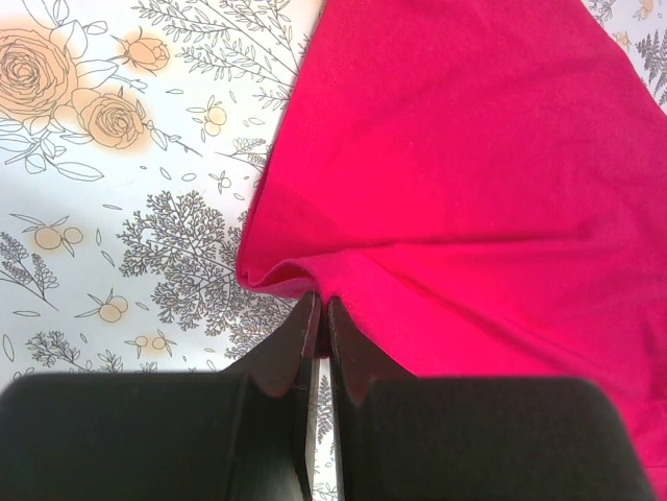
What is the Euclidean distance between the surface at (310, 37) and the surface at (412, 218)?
approx 132 mm

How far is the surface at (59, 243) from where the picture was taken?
That's 202 mm.

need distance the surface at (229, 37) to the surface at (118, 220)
116 mm

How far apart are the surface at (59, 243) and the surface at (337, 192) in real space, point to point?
155 mm

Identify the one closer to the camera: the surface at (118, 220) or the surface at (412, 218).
That would be the surface at (118, 220).

